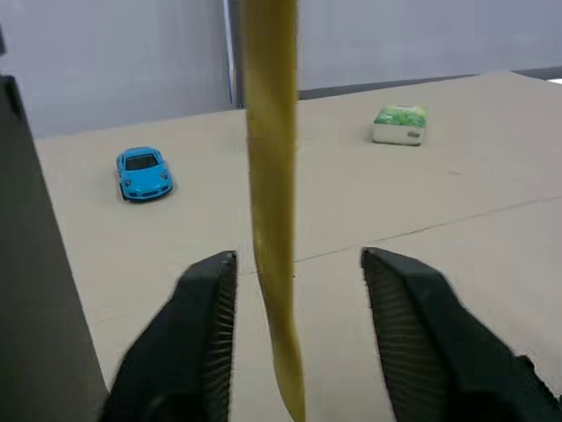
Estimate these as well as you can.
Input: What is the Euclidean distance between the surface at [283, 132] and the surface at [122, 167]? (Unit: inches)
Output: 15
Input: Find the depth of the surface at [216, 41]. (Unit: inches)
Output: 31
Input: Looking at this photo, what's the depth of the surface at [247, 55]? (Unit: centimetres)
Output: 6
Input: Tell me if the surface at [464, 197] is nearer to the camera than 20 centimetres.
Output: No.
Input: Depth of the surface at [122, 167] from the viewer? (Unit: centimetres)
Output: 40
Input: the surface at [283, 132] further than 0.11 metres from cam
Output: No.
